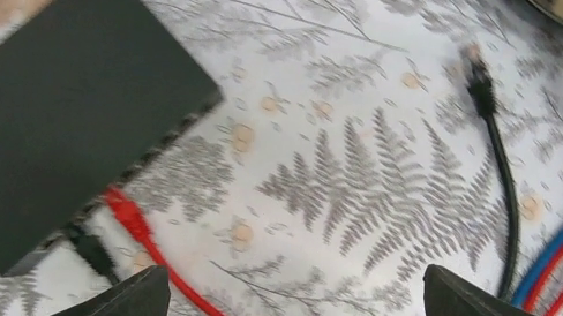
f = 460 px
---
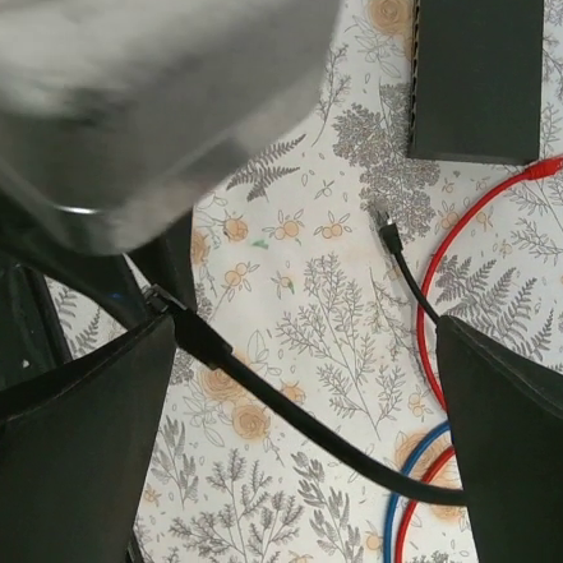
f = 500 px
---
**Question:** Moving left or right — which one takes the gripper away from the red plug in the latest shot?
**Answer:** left

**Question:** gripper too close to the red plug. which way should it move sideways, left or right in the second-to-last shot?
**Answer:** right

